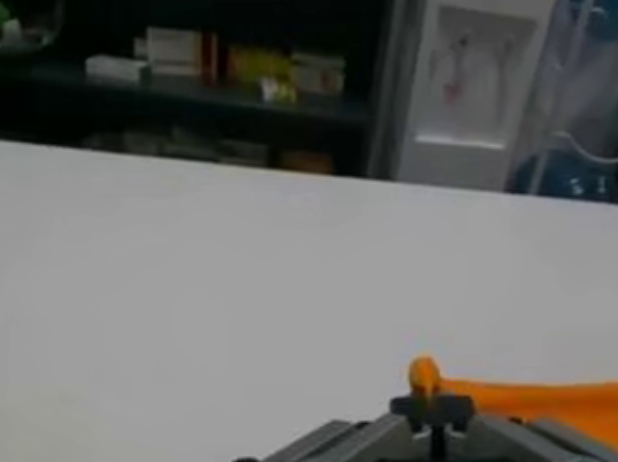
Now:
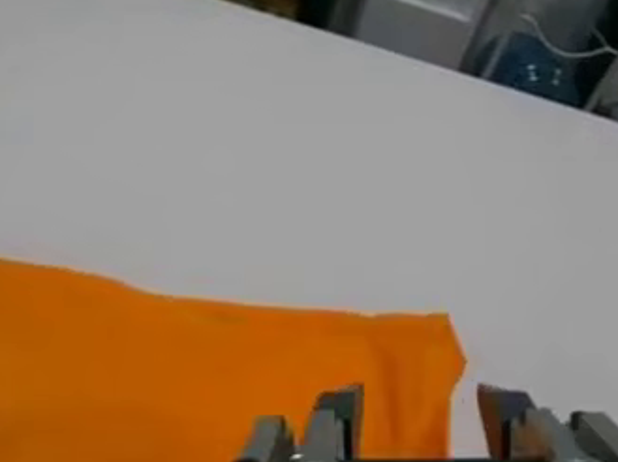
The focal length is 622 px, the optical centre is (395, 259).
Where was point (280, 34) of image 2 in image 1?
[368, 197]
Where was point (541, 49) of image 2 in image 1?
[582, 161]
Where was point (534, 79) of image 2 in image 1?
[580, 192]
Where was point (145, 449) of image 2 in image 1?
out of view
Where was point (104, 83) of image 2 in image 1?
[197, 290]
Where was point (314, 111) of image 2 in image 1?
[433, 275]
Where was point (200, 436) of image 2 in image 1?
out of view
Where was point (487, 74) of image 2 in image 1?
[531, 195]
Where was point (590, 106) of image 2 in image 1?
out of view
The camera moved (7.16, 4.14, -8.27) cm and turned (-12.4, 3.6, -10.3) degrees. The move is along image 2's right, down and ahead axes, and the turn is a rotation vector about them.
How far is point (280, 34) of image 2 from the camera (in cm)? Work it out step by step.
Match in image 1: (368, 197)
Lens distortion: small
Corrected for the turn = (368, 197) rotated by (12.4, -3.6, 10.3) degrees = (351, 48)
Shift in x = 351 - 280 = 71 px
Pixels from centre = 351 - 395 = -44 px
Depth = (focal length × move right - pixels from centre × move ahead) / shift = (622 × 7.16 - (-44) × (-8.27)) / 71 = (4453.52 - 363.88) / 71 = 4089.64 / 71 = 57.6 cm
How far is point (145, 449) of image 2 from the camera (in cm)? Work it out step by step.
Match in image 1: out of view, so can't triangulate
Estimated depth ≈ 28.0 cm
